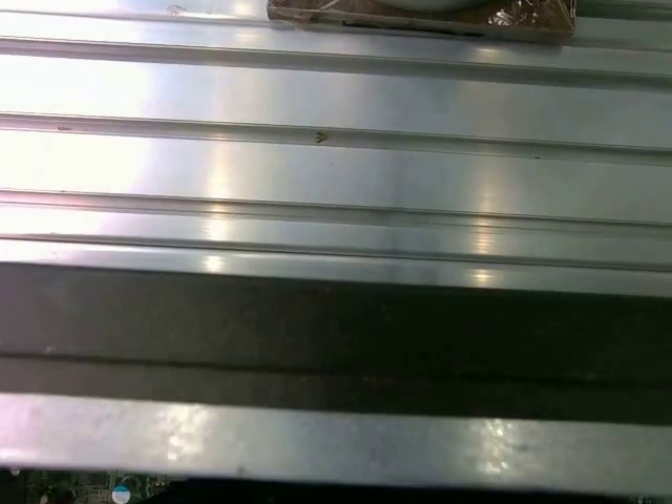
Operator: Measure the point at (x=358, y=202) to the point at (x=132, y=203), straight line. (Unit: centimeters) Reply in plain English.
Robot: Between the point at (x=358, y=202) and the point at (x=132, y=203), the distance is 11.8 centimeters.
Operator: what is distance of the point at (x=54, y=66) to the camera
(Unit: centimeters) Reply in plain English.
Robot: The point at (x=54, y=66) sits 21.6 centimeters from the camera.
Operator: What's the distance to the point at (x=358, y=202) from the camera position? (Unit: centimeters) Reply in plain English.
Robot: The point at (x=358, y=202) has a depth from the camera of 21.8 centimeters.
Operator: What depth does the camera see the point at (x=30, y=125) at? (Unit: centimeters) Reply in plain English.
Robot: The point at (x=30, y=125) appears at a camera distance of 21.5 centimeters.
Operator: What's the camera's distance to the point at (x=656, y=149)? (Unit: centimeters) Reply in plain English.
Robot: From where the picture was taken, the point at (x=656, y=149) is about 21.6 centimeters away.
